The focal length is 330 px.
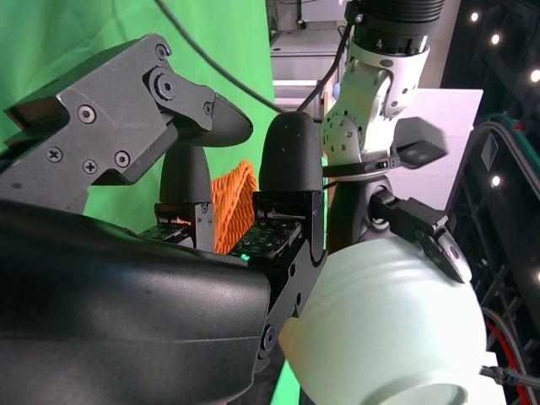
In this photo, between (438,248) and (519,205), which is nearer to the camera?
(438,248)

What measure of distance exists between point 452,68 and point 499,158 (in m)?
1.884

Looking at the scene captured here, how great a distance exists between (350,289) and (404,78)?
6.94 inches

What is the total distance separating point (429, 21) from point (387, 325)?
0.232 metres

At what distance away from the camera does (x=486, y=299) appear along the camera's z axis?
15.058ft

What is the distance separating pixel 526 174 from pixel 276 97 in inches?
123.90

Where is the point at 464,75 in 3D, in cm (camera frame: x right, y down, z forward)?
(323.8, -214.6, 551.6)

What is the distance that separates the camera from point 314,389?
0.874 ft

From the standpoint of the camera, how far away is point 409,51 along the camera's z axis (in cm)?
25.8

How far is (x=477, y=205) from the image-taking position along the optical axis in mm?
5239

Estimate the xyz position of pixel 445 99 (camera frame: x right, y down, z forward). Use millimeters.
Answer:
(1219, -722, 2307)

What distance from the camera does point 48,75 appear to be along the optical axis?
0.737ft

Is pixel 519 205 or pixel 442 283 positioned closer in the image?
pixel 442 283

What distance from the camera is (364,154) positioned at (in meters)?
0.293

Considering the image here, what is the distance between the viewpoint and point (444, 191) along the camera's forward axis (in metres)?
2.824

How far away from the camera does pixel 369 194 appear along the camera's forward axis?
0.302 m

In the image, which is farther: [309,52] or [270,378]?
[309,52]

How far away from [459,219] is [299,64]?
4.540 m

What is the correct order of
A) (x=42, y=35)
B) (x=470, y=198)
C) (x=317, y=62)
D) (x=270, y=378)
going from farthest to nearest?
(x=470, y=198)
(x=317, y=62)
(x=270, y=378)
(x=42, y=35)

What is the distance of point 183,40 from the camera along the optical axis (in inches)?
15.81

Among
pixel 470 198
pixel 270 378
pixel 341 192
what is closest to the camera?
pixel 341 192

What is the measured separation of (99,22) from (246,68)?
40.5 centimetres

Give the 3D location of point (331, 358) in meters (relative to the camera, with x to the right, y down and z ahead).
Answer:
(0.045, 0.122, 0.255)
